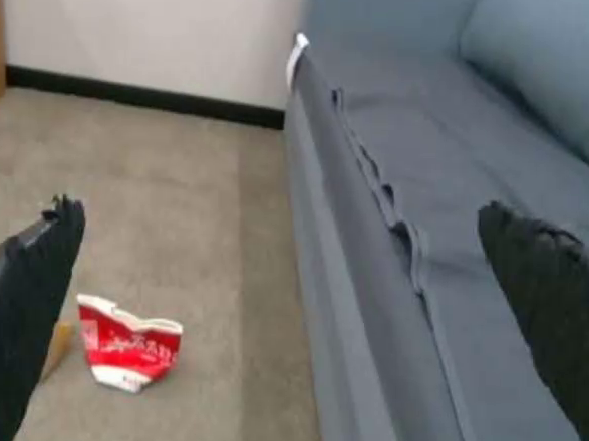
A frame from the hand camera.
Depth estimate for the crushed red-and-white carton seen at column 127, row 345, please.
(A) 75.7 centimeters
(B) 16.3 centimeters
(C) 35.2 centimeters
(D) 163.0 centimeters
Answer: A
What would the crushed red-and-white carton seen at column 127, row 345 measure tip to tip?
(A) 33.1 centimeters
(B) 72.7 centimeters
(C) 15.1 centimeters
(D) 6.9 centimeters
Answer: C
